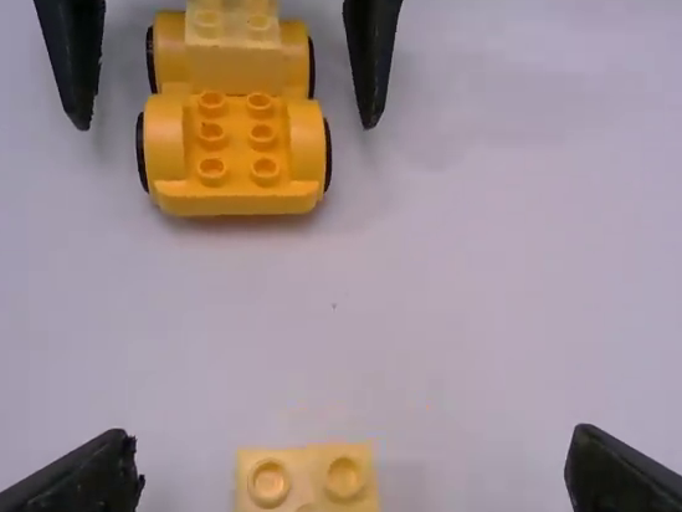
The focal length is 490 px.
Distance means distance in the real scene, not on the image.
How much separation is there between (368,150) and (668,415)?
141 mm

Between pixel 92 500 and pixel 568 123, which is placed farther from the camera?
pixel 568 123

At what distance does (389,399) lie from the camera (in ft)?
0.46

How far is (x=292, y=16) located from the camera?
248 millimetres

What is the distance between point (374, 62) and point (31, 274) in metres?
0.13

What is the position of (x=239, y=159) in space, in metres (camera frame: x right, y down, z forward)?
(-0.032, -0.031, 0.157)

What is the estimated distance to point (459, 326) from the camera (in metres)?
0.16

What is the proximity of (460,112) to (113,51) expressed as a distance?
0.506 feet

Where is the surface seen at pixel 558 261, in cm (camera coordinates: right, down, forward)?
(8.1, 0.2, 18.0)

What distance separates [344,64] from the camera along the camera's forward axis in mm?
232

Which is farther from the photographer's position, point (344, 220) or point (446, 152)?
point (446, 152)

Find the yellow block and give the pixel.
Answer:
(307,476)

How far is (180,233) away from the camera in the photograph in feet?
0.54

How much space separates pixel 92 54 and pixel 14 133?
42mm

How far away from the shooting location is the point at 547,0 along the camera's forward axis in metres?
0.30

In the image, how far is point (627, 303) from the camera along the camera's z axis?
0.17 meters

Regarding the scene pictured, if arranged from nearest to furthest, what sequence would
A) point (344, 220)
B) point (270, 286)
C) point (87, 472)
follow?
1. point (87, 472)
2. point (270, 286)
3. point (344, 220)

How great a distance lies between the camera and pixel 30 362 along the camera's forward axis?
5.19 inches
